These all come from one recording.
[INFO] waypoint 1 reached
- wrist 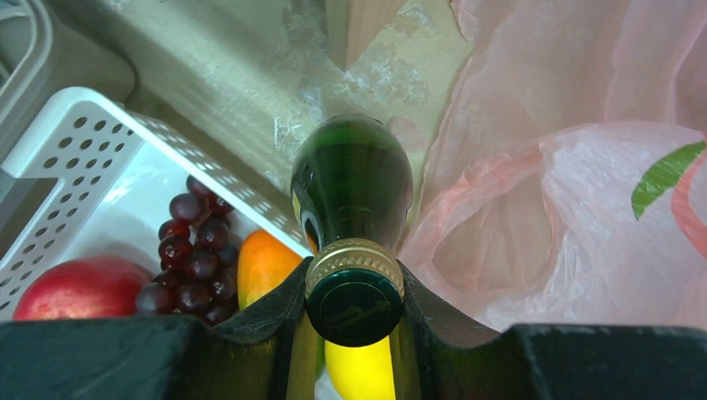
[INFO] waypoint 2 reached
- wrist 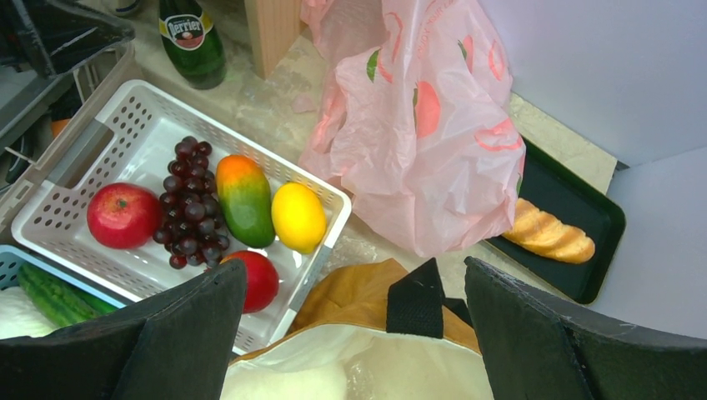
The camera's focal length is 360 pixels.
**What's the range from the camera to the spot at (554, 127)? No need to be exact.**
That's 606 mm.

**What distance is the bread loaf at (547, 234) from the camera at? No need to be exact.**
The depth is 521 mm.

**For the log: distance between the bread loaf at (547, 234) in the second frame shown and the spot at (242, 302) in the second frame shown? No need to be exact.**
My estimate is 496 mm.

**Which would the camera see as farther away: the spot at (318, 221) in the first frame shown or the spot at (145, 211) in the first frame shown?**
It's the spot at (145, 211) in the first frame shown.

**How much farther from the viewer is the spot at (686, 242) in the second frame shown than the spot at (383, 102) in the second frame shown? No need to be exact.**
75 mm, approximately.

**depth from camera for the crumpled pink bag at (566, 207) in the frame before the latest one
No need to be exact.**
160 mm or so.

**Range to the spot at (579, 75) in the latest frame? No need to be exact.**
Somewhere near 511 mm.

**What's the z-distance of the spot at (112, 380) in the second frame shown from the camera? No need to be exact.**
It's about 66 mm away.

